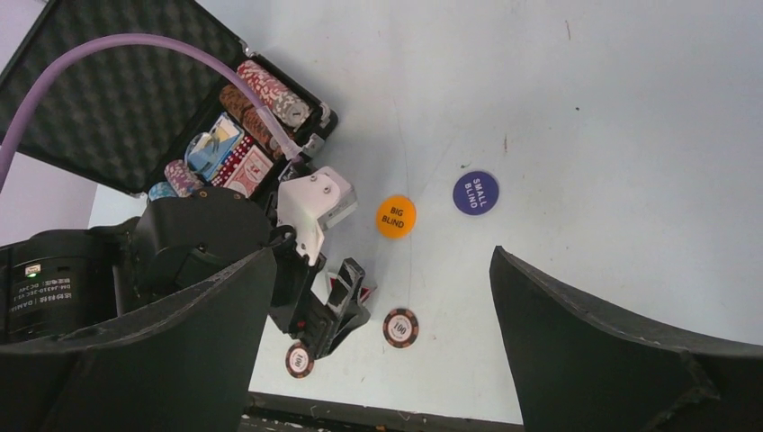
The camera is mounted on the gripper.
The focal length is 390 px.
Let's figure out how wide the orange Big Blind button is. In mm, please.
47
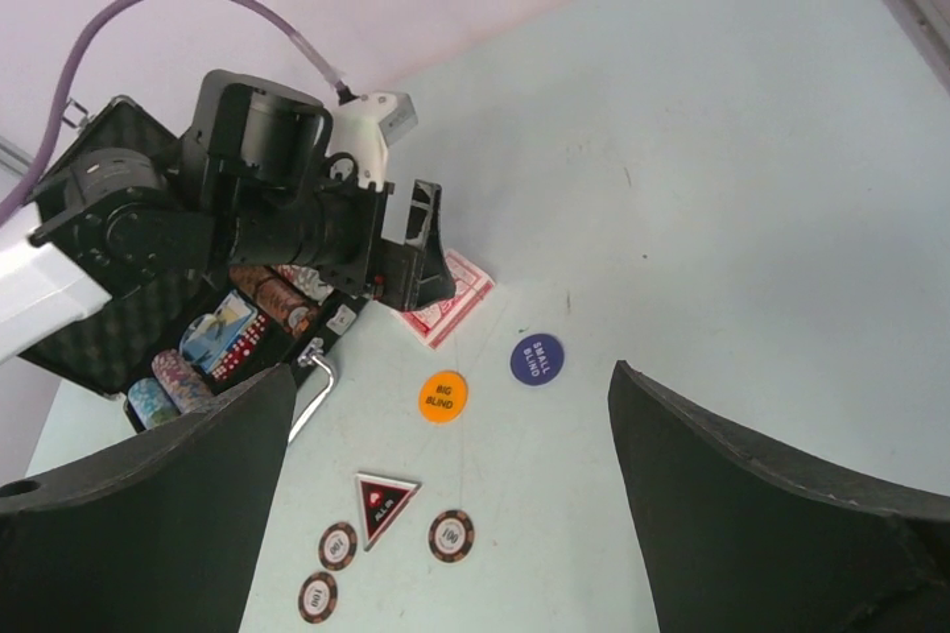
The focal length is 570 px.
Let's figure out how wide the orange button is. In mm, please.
49
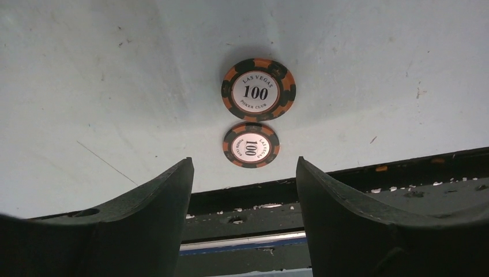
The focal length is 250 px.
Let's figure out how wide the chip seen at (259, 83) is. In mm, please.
43
